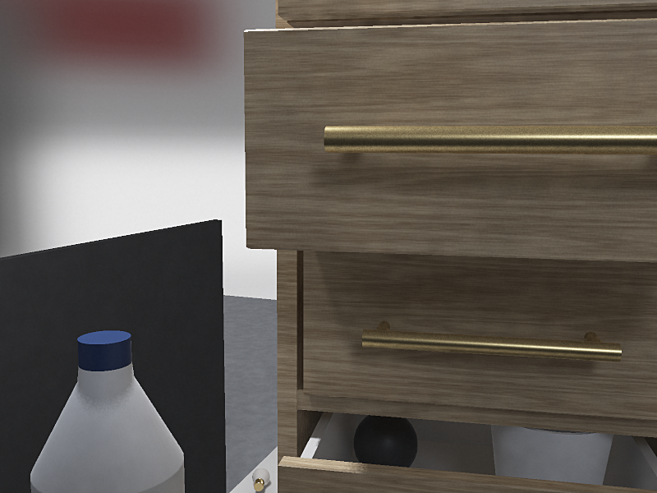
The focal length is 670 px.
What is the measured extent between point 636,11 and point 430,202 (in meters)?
0.156

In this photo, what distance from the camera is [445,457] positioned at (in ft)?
2.063

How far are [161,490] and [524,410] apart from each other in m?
0.231

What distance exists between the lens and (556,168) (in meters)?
0.290

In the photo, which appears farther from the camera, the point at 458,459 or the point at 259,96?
the point at 458,459

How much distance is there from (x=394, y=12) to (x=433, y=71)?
7.7 centimetres

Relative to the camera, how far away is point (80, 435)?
14.71 inches

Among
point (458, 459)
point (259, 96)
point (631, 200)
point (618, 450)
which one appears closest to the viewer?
point (631, 200)

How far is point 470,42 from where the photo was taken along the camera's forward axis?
0.290 m

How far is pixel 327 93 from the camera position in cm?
30.4

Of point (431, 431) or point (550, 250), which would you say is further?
point (431, 431)

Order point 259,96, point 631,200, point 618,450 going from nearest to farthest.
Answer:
point 631,200, point 259,96, point 618,450

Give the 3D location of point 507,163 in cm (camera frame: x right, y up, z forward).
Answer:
(7.9, 3.6, 29.4)

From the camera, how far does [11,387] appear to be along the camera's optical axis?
0.951m

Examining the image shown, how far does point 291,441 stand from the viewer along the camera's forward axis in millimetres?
479

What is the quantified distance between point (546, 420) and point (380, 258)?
154 millimetres

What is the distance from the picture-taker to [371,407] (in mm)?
465

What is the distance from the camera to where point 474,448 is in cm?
64.9

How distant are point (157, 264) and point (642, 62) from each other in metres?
1.097

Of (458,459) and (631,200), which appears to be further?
(458,459)

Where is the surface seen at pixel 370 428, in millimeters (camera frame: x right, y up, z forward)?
(36, -156, 575)

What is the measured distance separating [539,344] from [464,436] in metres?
0.294

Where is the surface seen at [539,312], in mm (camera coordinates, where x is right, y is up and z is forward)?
(134, -42, 423)
